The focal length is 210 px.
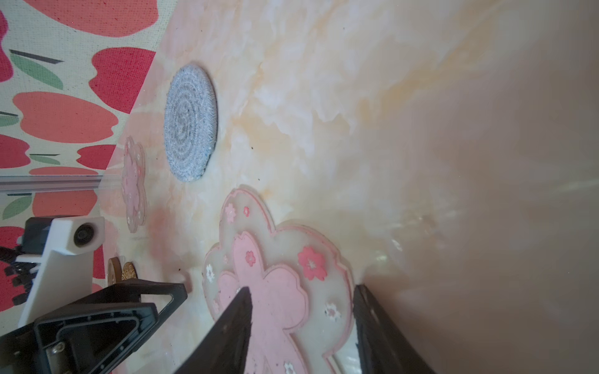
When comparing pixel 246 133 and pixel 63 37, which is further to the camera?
pixel 63 37

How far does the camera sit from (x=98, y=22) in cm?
26.5

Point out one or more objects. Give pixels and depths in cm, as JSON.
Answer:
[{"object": "pink flower coaster", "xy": [278, 291], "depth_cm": 13.1}]

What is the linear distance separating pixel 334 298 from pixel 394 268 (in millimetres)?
36

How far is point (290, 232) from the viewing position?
12.4 cm

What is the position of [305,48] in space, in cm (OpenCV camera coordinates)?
(0.1, -6.7, 11.4)

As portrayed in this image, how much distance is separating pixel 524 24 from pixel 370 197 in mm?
69

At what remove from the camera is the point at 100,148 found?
1.729 feet

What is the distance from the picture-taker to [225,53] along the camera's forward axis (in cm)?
16.5

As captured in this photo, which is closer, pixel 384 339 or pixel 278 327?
pixel 384 339

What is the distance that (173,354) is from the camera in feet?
0.838

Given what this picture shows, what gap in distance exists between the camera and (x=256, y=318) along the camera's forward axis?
0.146 metres

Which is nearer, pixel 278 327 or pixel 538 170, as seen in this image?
pixel 538 170

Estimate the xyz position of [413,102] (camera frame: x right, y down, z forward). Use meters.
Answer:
(0.043, -0.028, 0.081)

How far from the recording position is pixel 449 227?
0.245ft

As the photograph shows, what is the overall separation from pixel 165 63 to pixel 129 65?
0.460 feet

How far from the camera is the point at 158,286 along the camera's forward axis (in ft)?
0.696

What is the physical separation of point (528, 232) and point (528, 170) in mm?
17
